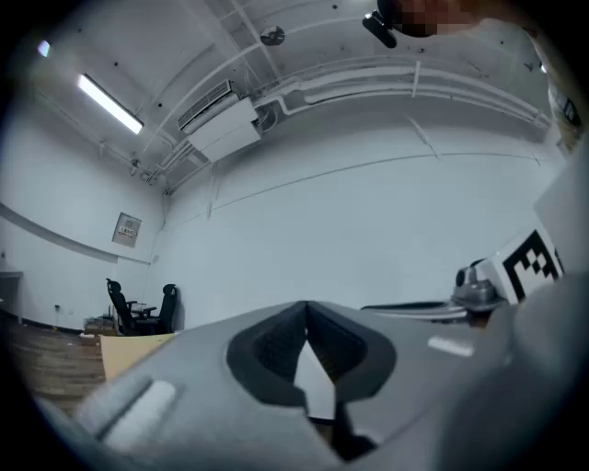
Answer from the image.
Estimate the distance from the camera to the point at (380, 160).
3.4 ft
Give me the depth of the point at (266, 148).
5.3 ft
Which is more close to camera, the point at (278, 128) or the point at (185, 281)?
the point at (185, 281)
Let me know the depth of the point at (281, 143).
5.1 ft
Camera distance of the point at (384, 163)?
3.3 ft
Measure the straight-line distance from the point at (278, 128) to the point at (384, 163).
5.0 ft
